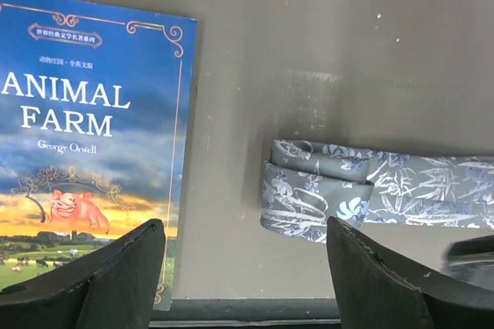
<question>if the hand moves 3.8 cm straight ahead, does it still fall short of the Animal Farm book
A. No
B. Yes</question>
<answer>B.</answer>
<question>left or right of the jaws: the Animal Farm book
A. right
B. left</question>
<answer>B.</answer>
